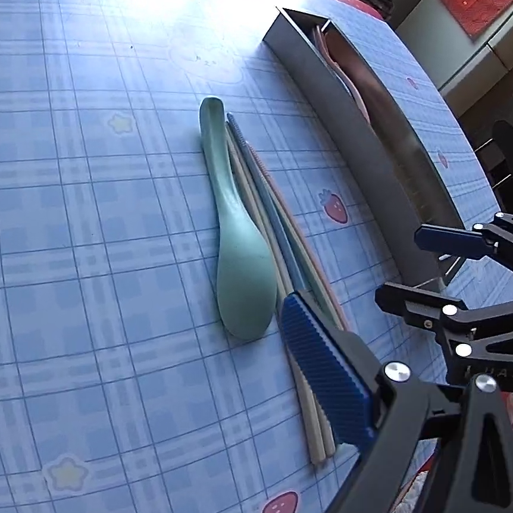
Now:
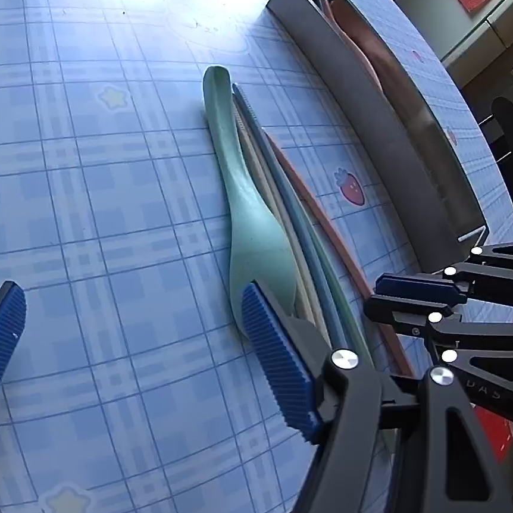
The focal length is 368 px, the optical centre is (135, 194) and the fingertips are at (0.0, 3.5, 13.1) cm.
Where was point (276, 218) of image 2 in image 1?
[261, 231]
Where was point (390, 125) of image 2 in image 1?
[373, 150]
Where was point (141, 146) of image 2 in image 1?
[144, 166]
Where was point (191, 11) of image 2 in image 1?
[192, 44]
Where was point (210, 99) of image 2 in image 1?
[205, 126]
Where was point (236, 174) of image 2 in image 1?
[226, 192]
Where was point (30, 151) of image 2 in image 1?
[47, 167]
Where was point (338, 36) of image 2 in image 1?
[327, 67]
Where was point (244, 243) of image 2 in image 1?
[230, 250]
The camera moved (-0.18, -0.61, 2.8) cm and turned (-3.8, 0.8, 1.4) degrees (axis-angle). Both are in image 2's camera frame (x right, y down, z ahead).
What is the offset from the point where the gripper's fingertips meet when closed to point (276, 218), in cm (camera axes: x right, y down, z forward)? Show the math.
Match in image 1: (261, 231)
Lens distortion: small
Corrected for the turn = (261, 231) rotated by (3.8, -0.8, -1.4) degrees = (255, 203)
Disparity in x = 255 - 276 = -21 px
Pixels from centre = 255 - 135 = 120 px
Depth = (focal length * move right - pixels from centre * move ahead) / disparity = (368 * (-0.18) - 120 * 2.8) / (-21) = (-66.24 - 336) / (-21) = -402.24 / (-21) = 19.2 cm
Right of the camera: about 7.8 cm
Down from the camera: about 1.3 cm
Offset = (right, down, depth) - fingertips = (7.8, 1.3, 19.2) - (0.0, 3.5, 13.1) = (7.8, -2.2, 6.1) cm
Between the fingers? no
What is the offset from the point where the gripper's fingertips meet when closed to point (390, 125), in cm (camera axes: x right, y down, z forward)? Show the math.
Match in image 1: (373, 150)
Lens distortion: too large to triangulate
Estimated depth: about 21.5 cm
Right of the camera: about 18.4 cm
Down from the camera: about -5.0 cm
Offset = (right, down, depth) - fingertips = (18.4, -5.0, 21.5) - (0.0, 3.5, 13.1) = (18.4, -8.5, 8.4) cm
Between the fingers? no
